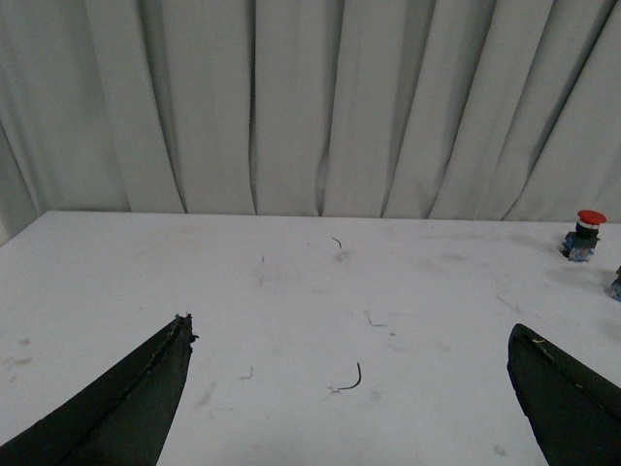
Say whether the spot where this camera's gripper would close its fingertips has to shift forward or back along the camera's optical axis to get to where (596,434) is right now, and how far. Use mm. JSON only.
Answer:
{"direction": "back", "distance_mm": 29}

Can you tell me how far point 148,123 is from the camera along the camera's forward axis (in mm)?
577

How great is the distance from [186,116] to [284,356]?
38.1 cm

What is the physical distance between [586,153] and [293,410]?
2.010 feet

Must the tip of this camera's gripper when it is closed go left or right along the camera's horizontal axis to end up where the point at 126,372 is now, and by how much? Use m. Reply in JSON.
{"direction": "left", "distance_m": 0.045}

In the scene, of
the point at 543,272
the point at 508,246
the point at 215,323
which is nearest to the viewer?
the point at 215,323

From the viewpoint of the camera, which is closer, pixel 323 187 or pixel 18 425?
pixel 18 425

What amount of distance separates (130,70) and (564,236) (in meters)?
0.75

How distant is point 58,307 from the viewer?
0.48 metres

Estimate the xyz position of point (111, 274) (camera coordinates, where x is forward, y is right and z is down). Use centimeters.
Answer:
(53.6, -27.9, 5.0)

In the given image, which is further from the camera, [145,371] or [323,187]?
[323,187]

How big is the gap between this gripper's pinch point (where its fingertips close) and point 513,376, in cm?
4.5

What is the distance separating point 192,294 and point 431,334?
0.30 meters

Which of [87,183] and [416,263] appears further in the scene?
[87,183]

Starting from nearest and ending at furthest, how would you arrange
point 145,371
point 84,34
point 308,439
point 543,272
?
1. point 145,371
2. point 308,439
3. point 84,34
4. point 543,272

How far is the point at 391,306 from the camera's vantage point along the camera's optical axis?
50.1cm

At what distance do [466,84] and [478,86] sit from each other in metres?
0.02

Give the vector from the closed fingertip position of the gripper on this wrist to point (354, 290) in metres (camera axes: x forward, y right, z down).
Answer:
(0.424, 0.050, 0.049)

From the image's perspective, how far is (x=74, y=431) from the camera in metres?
0.06

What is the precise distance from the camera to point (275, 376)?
398 millimetres

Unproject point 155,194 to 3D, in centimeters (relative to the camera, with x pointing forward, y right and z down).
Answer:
(65.7, -26.4, -7.5)

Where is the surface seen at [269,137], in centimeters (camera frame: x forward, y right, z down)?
(59.7, -6.4, -15.6)

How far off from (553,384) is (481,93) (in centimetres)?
56.8

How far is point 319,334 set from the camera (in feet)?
1.49

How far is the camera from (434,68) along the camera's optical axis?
54.5 cm

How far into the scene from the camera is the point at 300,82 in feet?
1.80

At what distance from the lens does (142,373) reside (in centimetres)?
7.6
